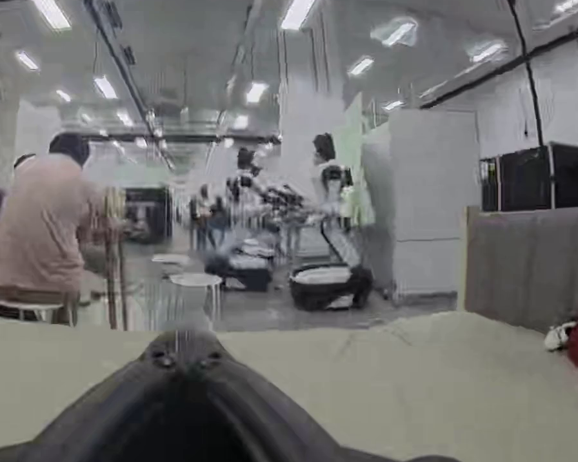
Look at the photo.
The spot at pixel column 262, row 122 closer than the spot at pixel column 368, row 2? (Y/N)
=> N
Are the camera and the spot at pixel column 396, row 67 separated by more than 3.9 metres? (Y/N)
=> Y
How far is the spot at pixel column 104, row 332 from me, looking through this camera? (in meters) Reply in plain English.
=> I'd say 0.95 metres.
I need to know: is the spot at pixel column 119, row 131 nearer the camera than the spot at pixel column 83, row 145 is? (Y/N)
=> N
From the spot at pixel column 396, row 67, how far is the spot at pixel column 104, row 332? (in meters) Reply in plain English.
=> Just about 8.03 metres.
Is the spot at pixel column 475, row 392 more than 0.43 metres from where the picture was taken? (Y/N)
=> Y
